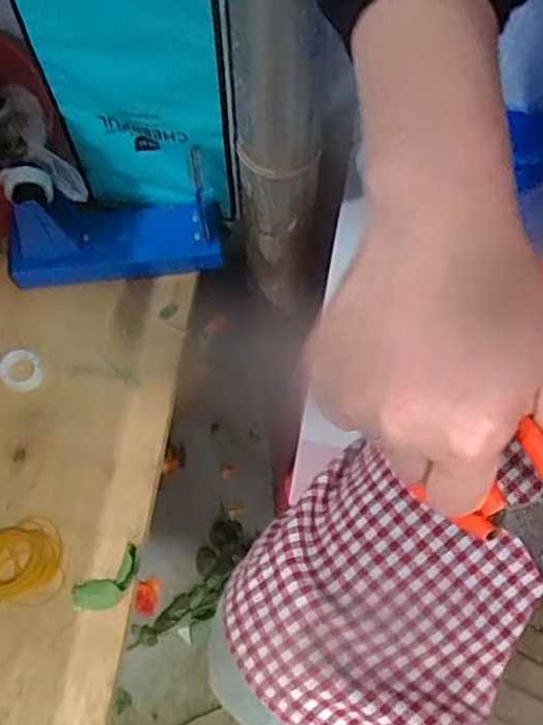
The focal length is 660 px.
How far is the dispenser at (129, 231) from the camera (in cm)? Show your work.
Opposite edges: (9, 235), (219, 209)
Physical size ≈ 20.2 cm
Size in pixels = √((219 − 9)² + (235 − 209)²) = 212 px
Depth = focal length × physical size / size in pixels = 660 × 20.2 / 212 = 62.9 cm
